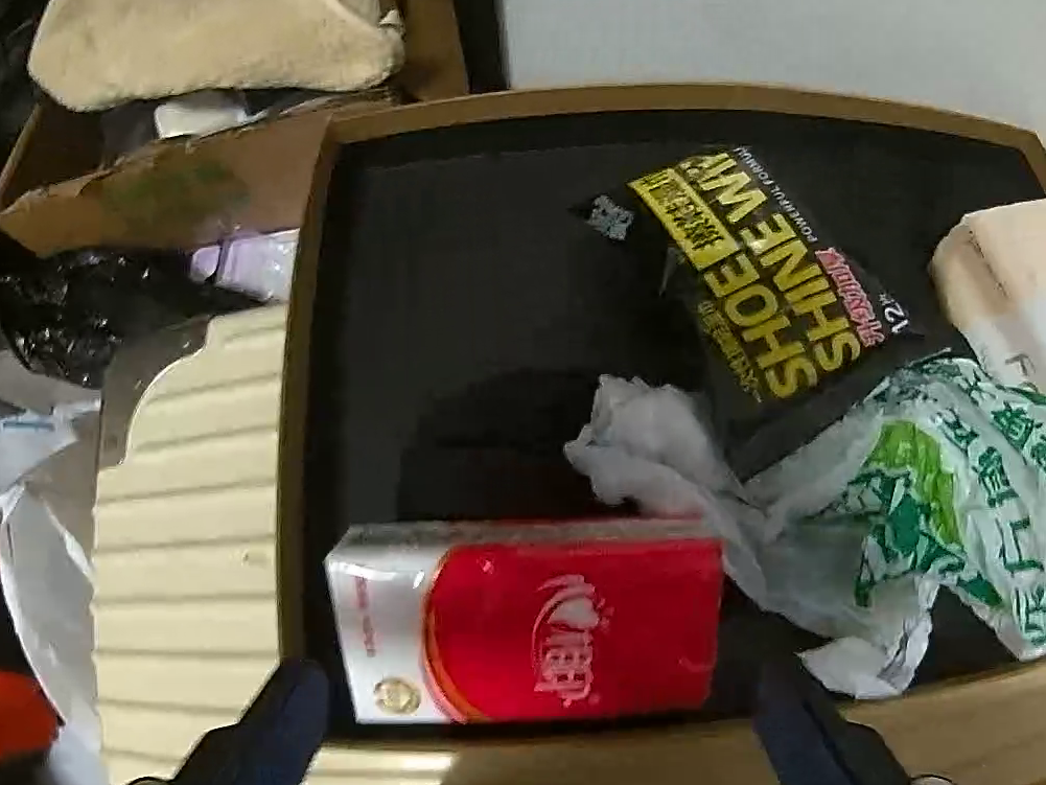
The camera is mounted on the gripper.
Question: If the robot picked up the crumpled white tissue, would it need to carry it left or right to reach the green-printed plastic bag @ (974, 502)?
Answer: right

Question: Compared to the red tissue pack, does the green-printed plastic bag @ (974, 502) lie to the left or the right in this wrist-camera image?
Answer: right

Question: which way does the red tissue pack move in the image to get to the crumpled white tissue, up or down?
Answer: up

Question: Judging by the image, which way, down or up, should the green-printed plastic bag @ (974, 502) go to reach the red tissue pack?
Answer: down

